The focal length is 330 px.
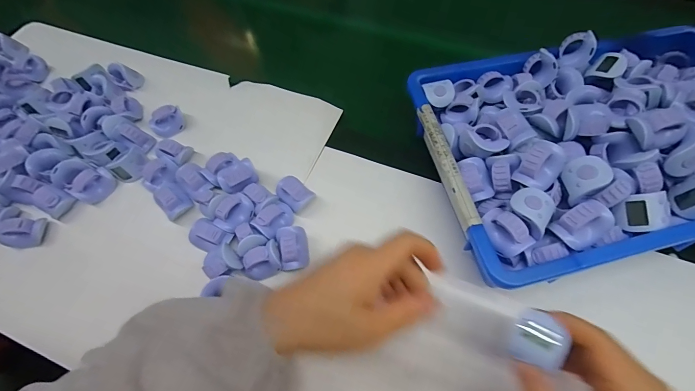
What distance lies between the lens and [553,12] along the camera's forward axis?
4.199ft

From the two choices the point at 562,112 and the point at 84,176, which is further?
the point at 84,176

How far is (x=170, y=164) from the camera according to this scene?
0.371m

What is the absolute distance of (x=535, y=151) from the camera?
0.912ft

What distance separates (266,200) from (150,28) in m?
1.167

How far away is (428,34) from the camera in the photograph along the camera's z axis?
5.176ft

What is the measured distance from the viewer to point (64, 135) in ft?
1.301

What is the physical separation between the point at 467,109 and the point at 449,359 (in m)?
0.248

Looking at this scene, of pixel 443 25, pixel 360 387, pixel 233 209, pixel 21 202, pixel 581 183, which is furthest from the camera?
pixel 443 25

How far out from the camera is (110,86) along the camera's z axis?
1.411 feet

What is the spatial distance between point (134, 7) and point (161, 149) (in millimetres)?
968

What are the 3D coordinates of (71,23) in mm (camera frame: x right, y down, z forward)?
(-716, -446, 860)

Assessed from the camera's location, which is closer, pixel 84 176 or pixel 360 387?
pixel 360 387

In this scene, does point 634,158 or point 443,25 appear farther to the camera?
point 443,25

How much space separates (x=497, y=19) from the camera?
1416 mm

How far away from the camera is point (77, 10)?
85.3 centimetres

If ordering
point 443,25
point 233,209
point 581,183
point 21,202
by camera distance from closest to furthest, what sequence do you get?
point 581,183
point 233,209
point 21,202
point 443,25

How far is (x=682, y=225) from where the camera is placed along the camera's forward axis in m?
0.261

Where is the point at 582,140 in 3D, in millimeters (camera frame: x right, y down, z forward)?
(225, -53, 318)

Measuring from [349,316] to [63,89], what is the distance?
18.43 inches

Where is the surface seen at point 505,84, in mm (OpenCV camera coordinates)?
(177, -125, 373)

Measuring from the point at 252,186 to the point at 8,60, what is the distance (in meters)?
0.434

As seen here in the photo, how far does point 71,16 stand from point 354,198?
0.924 meters
